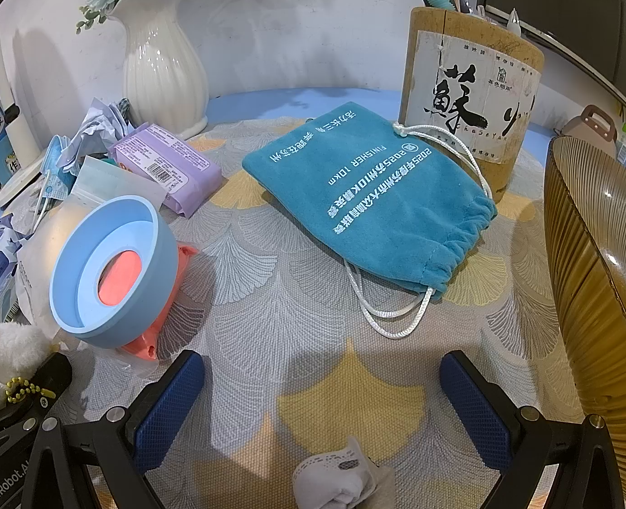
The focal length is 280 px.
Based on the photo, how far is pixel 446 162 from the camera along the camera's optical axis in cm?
14.5

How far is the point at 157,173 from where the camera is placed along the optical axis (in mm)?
154

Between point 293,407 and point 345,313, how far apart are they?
0.156 ft

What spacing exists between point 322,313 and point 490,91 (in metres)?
0.15

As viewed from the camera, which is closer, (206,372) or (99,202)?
(206,372)

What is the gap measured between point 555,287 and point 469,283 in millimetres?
50

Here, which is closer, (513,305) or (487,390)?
(487,390)

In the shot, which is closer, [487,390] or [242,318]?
[487,390]

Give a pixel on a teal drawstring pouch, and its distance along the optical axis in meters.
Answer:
(371, 196), 0.142 meters

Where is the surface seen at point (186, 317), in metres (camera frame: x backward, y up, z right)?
(-0.123, -0.029, -0.061)

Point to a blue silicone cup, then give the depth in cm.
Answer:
(109, 265), 11.3 cm

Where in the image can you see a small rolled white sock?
(344, 491)

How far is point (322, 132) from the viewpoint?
0.528ft

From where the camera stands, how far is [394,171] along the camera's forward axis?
145 mm

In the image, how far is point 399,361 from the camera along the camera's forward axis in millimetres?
108

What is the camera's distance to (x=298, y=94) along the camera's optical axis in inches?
13.27

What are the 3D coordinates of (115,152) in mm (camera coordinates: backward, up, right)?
(-156, 76, -143)

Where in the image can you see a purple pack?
(167, 165)

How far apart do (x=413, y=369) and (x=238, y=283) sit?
91mm

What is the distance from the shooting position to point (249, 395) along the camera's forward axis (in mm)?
100

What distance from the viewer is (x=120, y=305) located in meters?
0.08
